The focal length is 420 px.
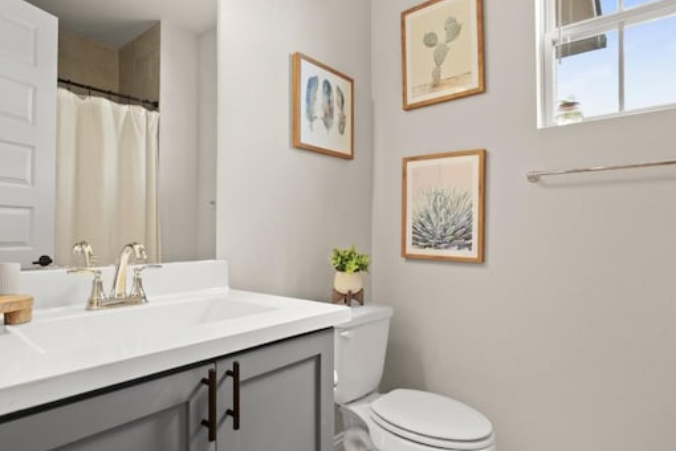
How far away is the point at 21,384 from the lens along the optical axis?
539 millimetres

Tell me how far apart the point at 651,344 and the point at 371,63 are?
5.79 ft

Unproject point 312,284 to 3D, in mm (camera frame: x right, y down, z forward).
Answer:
(-117, 264, 1854)

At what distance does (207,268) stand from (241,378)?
2.13 feet

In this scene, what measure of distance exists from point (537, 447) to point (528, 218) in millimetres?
933

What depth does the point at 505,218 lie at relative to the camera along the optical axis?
1.81m

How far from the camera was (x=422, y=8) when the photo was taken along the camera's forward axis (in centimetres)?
206

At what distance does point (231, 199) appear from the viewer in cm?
153

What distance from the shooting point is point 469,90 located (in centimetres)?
190

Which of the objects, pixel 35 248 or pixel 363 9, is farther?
pixel 363 9

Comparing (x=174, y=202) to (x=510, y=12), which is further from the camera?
(x=510, y=12)

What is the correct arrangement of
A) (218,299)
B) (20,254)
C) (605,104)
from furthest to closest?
(605,104) > (218,299) > (20,254)

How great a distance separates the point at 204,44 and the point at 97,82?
16.6 inches

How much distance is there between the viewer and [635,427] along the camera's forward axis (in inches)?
59.7

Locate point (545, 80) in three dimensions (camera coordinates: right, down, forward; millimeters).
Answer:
(881, -617, 1797)

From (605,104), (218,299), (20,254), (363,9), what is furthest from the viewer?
(363,9)

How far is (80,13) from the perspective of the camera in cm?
116

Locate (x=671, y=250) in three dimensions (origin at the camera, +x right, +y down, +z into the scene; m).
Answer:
(1.15, 0.08, 1.46)

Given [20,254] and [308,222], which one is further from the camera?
[308,222]

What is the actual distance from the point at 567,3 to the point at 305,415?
1.92m

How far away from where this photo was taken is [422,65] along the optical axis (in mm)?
2055

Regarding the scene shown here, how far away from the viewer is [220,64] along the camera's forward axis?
1503 mm

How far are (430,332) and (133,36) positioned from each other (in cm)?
169
